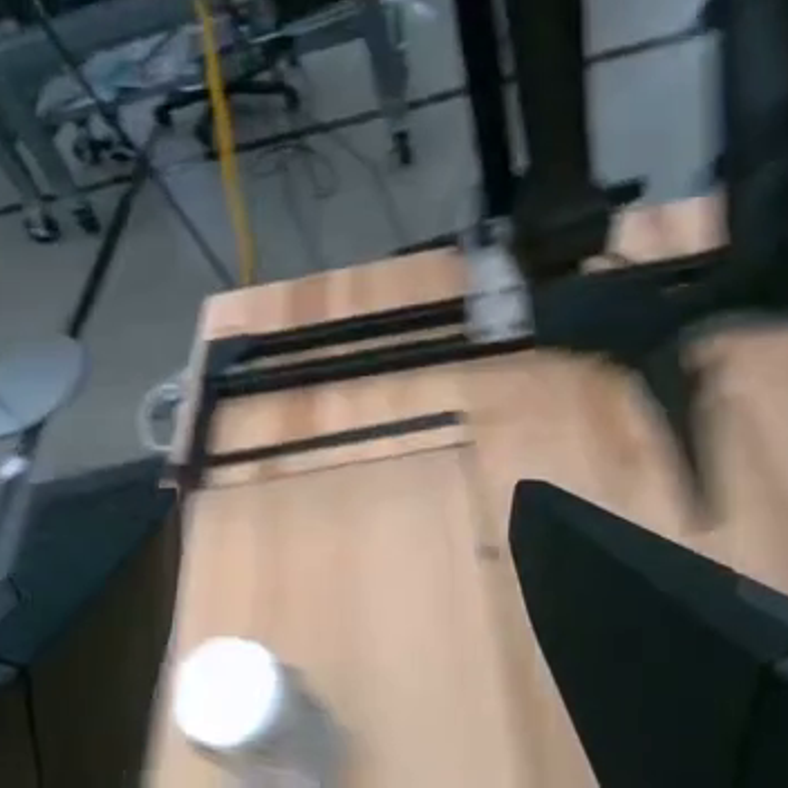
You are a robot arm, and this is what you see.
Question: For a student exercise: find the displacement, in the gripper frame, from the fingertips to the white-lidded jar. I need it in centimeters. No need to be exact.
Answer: left: 3 centimetres / down: 17 centimetres / forward: 14 centimetres

